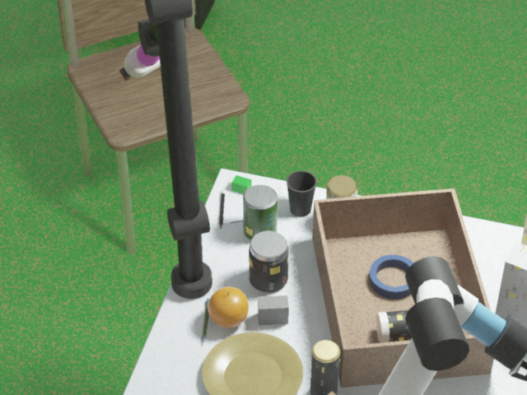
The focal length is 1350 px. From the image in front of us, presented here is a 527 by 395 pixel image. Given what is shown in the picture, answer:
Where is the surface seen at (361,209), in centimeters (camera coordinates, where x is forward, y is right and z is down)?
(285.3, 20.8, 2.5)

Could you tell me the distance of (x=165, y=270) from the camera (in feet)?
13.37

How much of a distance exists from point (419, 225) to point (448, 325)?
0.80 meters

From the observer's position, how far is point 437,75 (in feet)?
15.48

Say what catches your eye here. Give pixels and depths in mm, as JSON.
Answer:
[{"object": "can", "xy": [324, 368], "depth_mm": 2526}, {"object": "block", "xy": [240, 183], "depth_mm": 2990}]

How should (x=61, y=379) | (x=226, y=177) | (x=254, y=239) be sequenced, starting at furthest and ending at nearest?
(x=61, y=379) → (x=226, y=177) → (x=254, y=239)

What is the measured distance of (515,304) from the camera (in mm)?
2668

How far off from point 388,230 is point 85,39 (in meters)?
1.46

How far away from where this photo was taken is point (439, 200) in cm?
286.0

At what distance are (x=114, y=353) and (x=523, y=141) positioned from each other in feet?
5.15

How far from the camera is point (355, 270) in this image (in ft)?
9.33

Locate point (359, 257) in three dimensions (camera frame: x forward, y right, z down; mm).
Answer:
(2869, 204, 129)

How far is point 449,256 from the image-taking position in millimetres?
2873

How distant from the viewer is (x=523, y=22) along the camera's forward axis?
16.173ft

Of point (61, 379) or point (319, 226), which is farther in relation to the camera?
point (61, 379)

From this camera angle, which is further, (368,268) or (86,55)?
(86,55)

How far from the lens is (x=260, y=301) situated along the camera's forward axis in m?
2.72

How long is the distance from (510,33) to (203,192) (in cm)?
135.8
